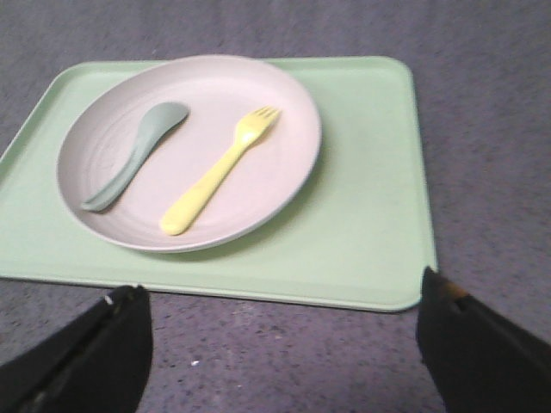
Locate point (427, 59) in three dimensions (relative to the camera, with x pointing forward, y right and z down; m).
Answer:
(0.432, 0.157, -0.139)

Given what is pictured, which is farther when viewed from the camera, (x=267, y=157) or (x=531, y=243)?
(x=267, y=157)

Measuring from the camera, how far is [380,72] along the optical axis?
0.422 metres

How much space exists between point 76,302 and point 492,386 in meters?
0.301

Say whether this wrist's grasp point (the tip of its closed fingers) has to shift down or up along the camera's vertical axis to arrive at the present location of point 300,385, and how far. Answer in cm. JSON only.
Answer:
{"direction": "down", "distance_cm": 8.3}

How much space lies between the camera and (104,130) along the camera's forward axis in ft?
1.317

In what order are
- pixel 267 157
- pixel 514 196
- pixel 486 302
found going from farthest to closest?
1. pixel 267 157
2. pixel 514 196
3. pixel 486 302

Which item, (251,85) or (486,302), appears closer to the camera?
(486,302)

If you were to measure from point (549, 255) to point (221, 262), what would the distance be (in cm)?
22.7

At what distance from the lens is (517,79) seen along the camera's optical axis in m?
0.398

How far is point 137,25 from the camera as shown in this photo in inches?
21.44

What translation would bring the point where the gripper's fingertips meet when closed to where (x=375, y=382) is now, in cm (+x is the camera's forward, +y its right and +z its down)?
(13.9, 5.9, 7.9)

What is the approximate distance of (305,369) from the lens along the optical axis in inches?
10.44

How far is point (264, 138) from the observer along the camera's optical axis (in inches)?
15.12

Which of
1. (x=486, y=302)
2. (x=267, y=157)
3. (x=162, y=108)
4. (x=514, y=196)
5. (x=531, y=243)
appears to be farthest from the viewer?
(x=162, y=108)

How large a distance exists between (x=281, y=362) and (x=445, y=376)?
0.184 m

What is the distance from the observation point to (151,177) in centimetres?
37.1

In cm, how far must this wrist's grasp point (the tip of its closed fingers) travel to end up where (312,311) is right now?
17.8

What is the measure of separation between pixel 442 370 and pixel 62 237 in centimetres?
32.6

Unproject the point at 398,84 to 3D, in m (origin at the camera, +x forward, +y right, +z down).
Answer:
(0.408, 0.120, -0.107)

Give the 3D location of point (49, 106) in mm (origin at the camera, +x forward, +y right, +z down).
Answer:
(452, -236, -95)

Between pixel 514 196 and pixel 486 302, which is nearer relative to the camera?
pixel 486 302

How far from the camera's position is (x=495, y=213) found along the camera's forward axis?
1.033 feet

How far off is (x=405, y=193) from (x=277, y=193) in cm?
10.0

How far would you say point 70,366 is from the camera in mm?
77

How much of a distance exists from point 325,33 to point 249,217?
0.261 m

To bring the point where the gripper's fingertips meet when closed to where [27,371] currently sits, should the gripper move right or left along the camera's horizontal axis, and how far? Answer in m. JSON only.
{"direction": "left", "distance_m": 0.045}
